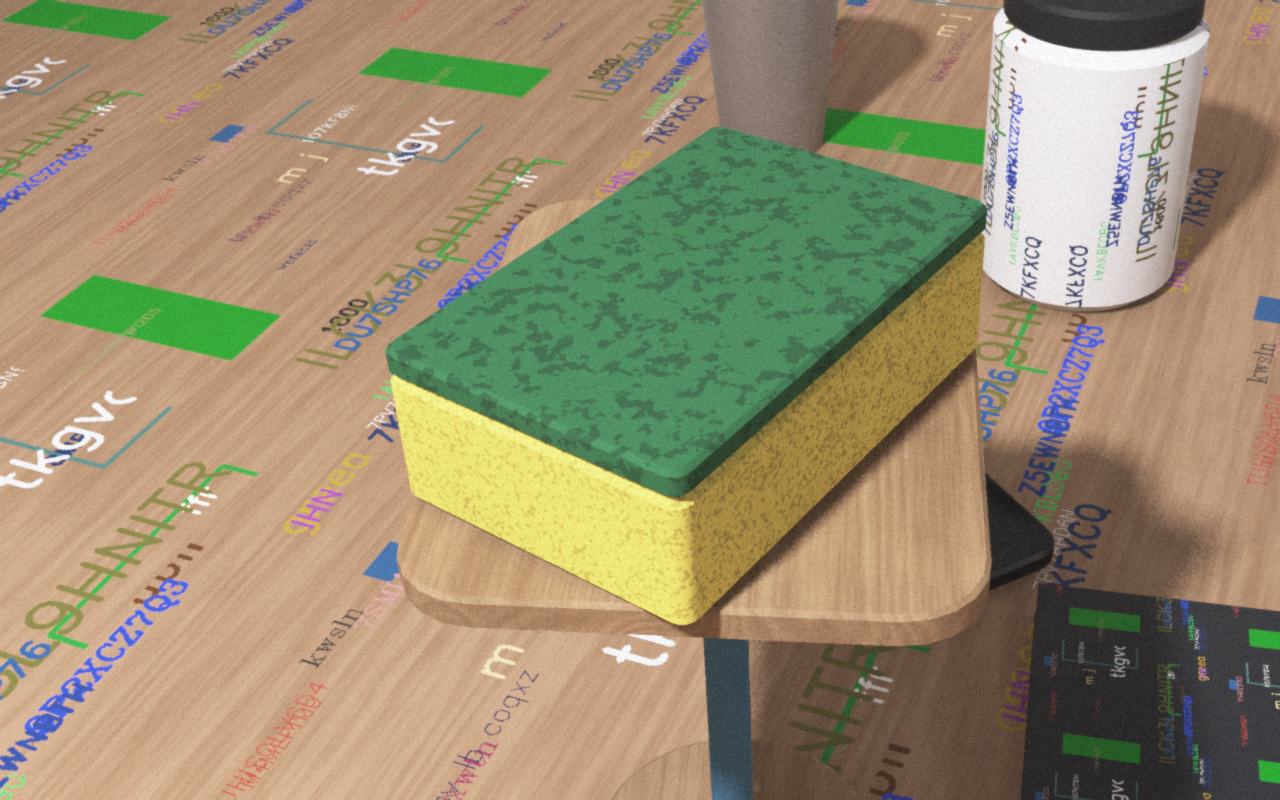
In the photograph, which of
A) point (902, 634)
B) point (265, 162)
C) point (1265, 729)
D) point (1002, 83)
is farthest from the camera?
point (265, 162)

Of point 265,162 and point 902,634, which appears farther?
point 265,162

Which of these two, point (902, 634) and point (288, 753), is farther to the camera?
point (288, 753)

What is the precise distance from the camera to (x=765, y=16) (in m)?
0.729

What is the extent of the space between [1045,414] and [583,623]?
1.154 ft

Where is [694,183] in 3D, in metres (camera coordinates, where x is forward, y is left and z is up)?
(0.346, -0.012, 0.046)

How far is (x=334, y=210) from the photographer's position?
0.771m

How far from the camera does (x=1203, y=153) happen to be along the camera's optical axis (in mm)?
764

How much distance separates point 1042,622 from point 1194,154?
349 mm

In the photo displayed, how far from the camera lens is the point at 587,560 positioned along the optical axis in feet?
0.966

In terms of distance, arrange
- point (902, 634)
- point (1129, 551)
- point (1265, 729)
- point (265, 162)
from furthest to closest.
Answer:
point (265, 162), point (1129, 551), point (1265, 729), point (902, 634)

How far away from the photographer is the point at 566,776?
48.0 centimetres

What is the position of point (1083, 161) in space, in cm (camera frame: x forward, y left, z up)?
(61.7, -16.9, 9.1)

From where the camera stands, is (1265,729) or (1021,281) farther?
(1021,281)

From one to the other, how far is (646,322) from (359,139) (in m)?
0.559

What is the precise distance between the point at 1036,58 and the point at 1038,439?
0.142 metres

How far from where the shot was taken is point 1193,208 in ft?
2.373

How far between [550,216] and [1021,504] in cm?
23.5

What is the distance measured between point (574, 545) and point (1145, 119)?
0.394 metres

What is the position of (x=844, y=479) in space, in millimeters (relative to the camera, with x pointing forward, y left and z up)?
(320, -40, -16)

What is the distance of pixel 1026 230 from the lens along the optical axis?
0.646 m

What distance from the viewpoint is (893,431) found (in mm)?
332

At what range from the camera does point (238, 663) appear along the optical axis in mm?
527
